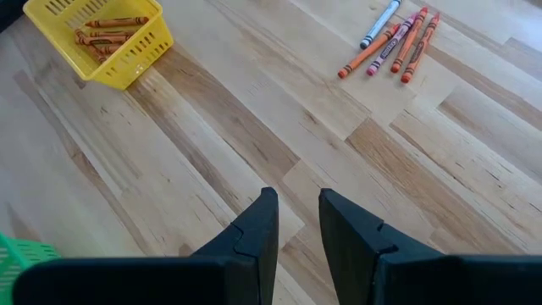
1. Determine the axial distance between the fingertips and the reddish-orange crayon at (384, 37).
23 cm.
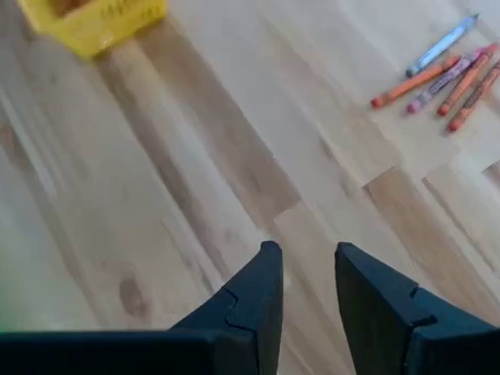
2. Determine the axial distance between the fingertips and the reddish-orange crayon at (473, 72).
23 cm.
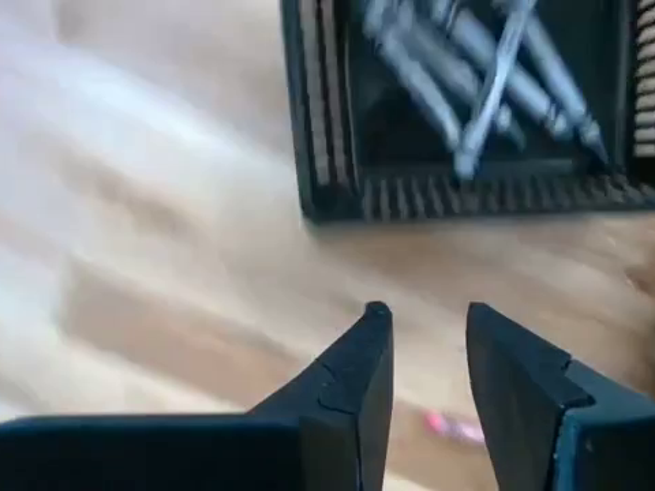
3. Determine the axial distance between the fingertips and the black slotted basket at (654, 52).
10 cm.
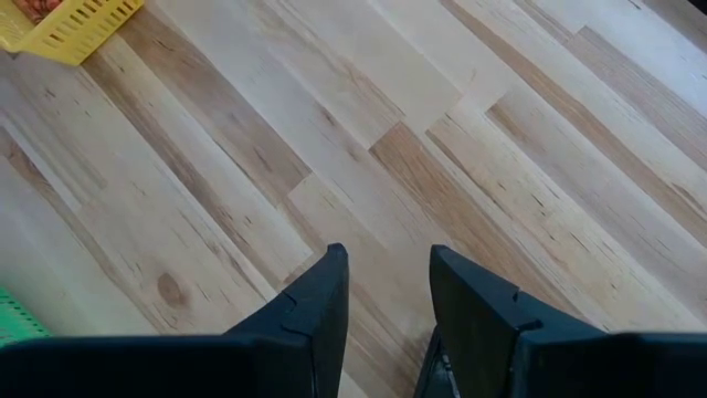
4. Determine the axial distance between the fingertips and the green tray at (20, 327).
13 cm.
